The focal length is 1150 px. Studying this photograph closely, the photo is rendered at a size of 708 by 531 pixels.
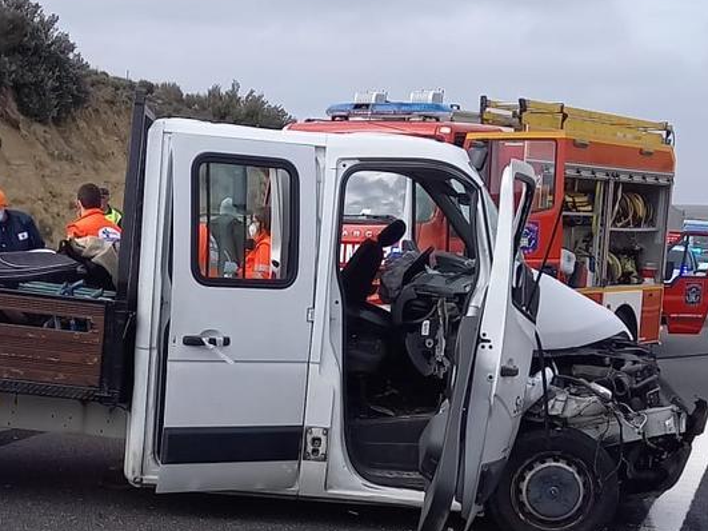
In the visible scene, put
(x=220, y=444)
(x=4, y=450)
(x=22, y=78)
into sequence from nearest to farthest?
1. (x=220, y=444)
2. (x=4, y=450)
3. (x=22, y=78)

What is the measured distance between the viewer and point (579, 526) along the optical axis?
20.7ft

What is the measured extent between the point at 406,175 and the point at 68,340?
6.71 ft

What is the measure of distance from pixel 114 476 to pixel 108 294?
168 cm

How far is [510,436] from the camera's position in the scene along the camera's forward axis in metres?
6.02

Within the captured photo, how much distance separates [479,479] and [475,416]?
31 cm

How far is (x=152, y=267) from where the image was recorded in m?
5.88

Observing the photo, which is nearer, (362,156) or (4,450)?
(362,156)

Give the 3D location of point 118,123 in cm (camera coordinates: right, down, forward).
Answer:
(-665, -401, 3207)

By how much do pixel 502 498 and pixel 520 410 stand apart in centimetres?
57

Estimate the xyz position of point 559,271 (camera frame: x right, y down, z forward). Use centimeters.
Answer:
(197, 6, 1124)

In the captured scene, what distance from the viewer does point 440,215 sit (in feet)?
23.5

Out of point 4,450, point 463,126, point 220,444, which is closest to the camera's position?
point 220,444

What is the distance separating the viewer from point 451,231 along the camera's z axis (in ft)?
22.9

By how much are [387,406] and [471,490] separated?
1.05m

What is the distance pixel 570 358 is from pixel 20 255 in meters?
3.28

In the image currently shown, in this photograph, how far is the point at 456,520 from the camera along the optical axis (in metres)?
6.59

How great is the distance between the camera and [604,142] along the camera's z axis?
1265 centimetres

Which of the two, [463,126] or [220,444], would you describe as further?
[463,126]

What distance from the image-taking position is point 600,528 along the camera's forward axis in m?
6.45

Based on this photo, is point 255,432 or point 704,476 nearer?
point 255,432

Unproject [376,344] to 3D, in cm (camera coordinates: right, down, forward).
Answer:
(13, 45, 658)

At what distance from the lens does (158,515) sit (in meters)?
6.42
